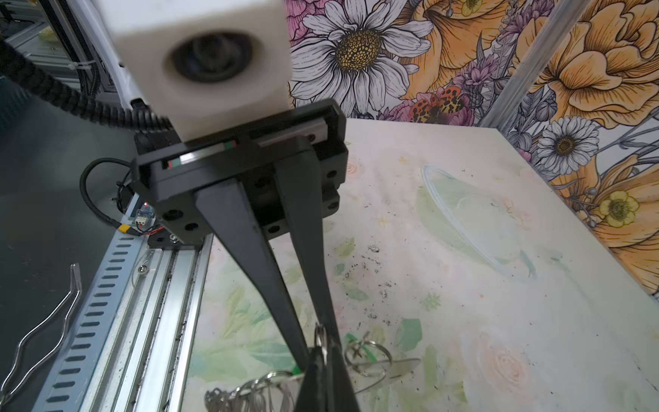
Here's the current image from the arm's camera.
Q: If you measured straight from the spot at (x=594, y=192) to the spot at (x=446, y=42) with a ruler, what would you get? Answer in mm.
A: Around 446 millimetres.
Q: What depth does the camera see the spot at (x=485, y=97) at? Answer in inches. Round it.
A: Around 28 inches.
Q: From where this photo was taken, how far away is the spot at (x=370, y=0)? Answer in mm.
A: Around 553 millimetres.
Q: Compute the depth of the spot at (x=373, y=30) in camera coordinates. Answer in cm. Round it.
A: Around 59 centimetres.
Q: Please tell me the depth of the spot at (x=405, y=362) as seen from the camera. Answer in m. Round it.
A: Around 0.30 metres.
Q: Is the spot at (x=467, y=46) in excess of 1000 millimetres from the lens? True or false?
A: False.
